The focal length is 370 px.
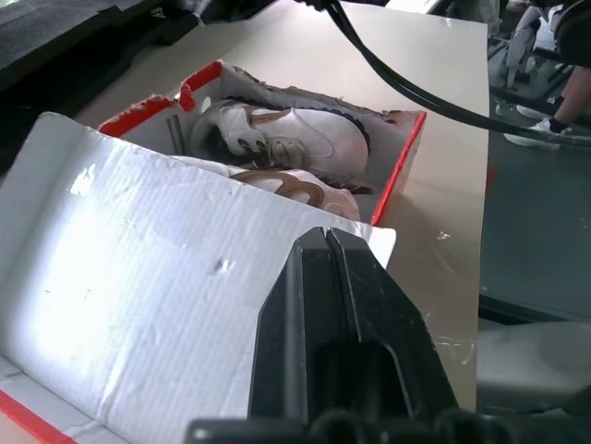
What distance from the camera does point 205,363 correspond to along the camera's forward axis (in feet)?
0.515

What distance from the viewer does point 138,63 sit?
1.570 feet

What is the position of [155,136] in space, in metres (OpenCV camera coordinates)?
(-0.096, -0.060, 0.251)

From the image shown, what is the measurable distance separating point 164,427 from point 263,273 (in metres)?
0.079

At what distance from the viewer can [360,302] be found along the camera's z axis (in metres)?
0.063

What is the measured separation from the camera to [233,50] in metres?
0.517

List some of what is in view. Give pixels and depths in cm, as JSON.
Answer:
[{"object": "shoes", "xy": [295, 133], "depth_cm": 24.8}]

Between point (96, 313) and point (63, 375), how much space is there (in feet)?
0.112

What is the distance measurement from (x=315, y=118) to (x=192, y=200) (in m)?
0.110

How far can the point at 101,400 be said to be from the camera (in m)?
0.166

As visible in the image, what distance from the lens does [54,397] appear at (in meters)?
0.173

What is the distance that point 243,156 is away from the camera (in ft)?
0.868

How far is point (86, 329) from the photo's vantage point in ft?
0.571

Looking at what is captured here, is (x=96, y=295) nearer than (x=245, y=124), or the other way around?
(x=96, y=295)

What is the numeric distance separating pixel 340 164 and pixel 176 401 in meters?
0.172

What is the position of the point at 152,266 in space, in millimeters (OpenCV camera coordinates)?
(-67, 20, 173)

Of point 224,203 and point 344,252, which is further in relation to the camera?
point 224,203

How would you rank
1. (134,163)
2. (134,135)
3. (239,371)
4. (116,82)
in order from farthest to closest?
1. (116,82)
2. (134,135)
3. (134,163)
4. (239,371)
